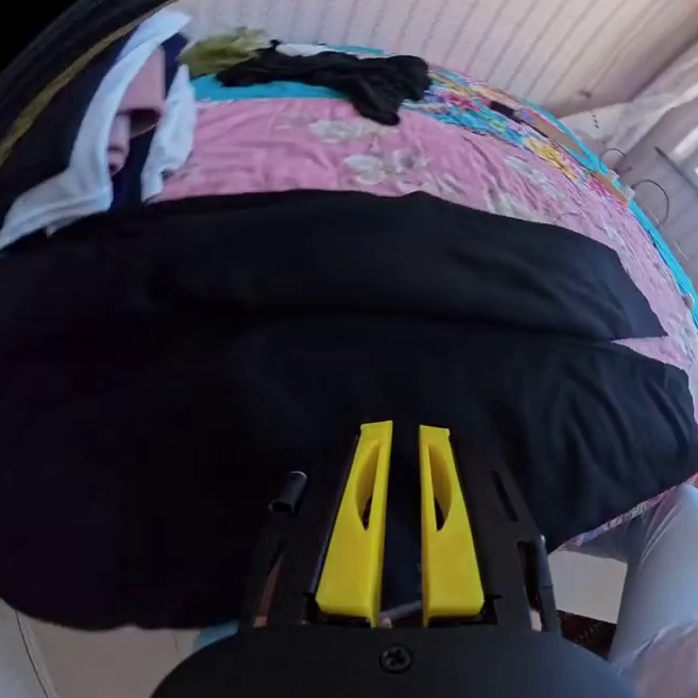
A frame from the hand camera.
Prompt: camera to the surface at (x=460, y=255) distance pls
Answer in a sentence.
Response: It's 37.6 centimeters away.

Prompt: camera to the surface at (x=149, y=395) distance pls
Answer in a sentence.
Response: It's 23.2 centimeters away.

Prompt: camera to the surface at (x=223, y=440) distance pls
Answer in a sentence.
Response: It's 22.5 centimeters away.

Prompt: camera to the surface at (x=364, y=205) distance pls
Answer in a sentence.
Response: It's 39.2 centimeters away.

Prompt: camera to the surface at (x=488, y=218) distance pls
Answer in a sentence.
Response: It's 45.5 centimeters away.

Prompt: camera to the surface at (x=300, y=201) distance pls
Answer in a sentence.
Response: It's 37.2 centimeters away.

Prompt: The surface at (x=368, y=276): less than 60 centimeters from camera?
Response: Yep.

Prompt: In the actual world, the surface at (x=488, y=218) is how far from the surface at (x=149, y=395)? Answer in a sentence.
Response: The distance is about 52.3 centimeters.

